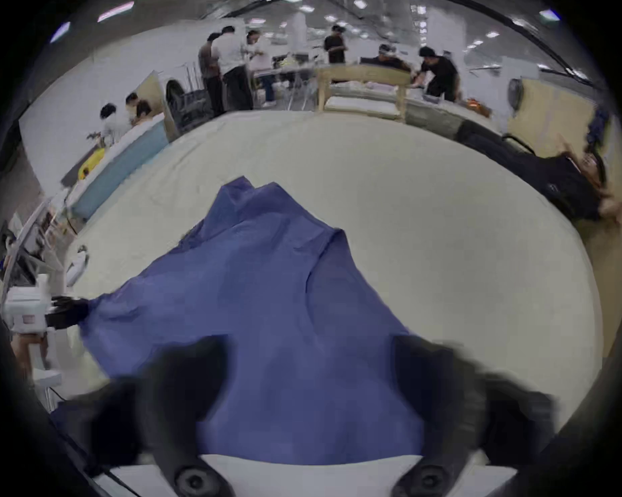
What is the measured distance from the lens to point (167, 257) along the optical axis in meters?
0.268

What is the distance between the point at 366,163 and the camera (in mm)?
387

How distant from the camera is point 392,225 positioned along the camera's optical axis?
27.2 centimetres

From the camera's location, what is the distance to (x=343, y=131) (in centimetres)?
52.1

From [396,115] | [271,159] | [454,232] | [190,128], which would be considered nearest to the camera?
[454,232]

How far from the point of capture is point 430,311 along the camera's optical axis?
0.189 metres

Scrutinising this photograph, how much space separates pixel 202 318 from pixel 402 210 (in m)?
0.340

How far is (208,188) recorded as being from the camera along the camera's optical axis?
38.9 centimetres

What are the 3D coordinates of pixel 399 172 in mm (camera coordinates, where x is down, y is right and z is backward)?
(-163, 189, -359)

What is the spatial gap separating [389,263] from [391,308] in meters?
0.061

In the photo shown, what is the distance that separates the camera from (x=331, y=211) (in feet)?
0.981

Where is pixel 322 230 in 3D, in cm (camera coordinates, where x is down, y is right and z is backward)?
(-2.6, 1.7, -27.1)

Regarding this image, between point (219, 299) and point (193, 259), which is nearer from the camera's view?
point (219, 299)

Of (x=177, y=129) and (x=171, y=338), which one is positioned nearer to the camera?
(x=171, y=338)

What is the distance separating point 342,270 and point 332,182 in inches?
7.40

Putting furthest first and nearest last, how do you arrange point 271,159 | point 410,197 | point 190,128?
point 190,128, point 271,159, point 410,197

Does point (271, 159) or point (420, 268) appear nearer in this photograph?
point (420, 268)

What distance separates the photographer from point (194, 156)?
54.5cm

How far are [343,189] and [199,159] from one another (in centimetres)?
49.7

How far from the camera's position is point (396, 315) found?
19.2 centimetres

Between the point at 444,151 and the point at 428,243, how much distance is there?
41.5cm

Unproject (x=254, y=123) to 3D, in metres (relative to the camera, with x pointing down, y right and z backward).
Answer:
(-0.535, -0.242, -0.683)

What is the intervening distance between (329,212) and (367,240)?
0.079 meters
